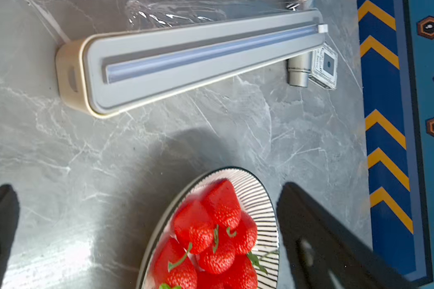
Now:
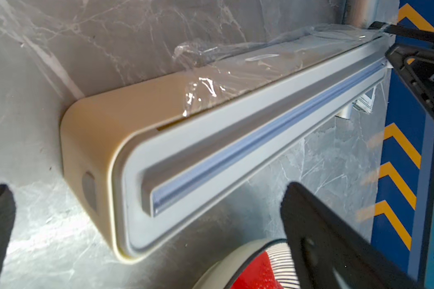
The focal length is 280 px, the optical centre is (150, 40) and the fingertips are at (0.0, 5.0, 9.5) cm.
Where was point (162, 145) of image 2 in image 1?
[114, 44]
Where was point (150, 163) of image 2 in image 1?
[107, 55]
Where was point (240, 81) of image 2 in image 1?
[177, 25]
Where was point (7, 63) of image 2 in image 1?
[20, 14]
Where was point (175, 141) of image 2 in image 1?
[123, 44]
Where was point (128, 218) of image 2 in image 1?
[93, 82]
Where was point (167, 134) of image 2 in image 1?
[117, 38]
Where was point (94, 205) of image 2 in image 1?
[74, 86]
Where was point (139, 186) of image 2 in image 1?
[100, 65]
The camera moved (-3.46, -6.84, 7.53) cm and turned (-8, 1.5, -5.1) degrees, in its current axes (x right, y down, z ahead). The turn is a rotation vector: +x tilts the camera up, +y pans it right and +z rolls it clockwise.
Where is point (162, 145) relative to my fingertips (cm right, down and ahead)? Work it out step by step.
Same point in image 1: (114, 44)
Lens distortion: small
Without the rotation = (114, 44) rotated by (8, -1.5, 5.1) degrees = (108, 1)
Parallax in y = 1 − 145 = -144 px
Pixels from centre = 1 − 40 = -39 px
Depth = (focal length × move down − pixels from centre × move ahead) / parallax = (280 × (-6.84) − (-39) × 7.53) / (-144) = (-1915.2 − (-293.67)) / (-144) = -1621.53 / (-144) = 11.3 cm
Right of the camera ≈ 0.5 cm
Down from the camera ≈ 4.0 cm
Offset = (right, down, depth) − fingertips = (0.5, 4.0, 11.3) − (0.0, 5.0, 9.5) = (0.5, -1.0, 1.8) cm
Is that point where the fingertips would close? no
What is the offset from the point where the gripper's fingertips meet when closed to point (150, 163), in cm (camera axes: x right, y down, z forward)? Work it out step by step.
Same point in image 1: (107, 55)
Lens distortion: small
Without the rotation = (107, 55) rotated by (8, -1.5, 5.1) degrees = (100, 12)
Parallax in y = 12 − 163 = -151 px
Pixels from centre = 12 − 40 = -28 px
Depth = (focal length × move down − pixels from centre × move ahead) / parallax = (280 × (-6.84) − (-28) × 7.53) / (-151) = (-1915.2 − (-210.84)) / (-151) = -1704.36 / (-151) = 11.3 cm
Right of the camera ≈ 0.0 cm
Down from the camera ≈ 4.7 cm
Offset = (right, down, depth) − fingertips = (0.0, 4.7, 11.3) − (0.0, 5.0, 9.5) = (0.0, -0.3, 1.8) cm
Is that point where the fingertips would close? no
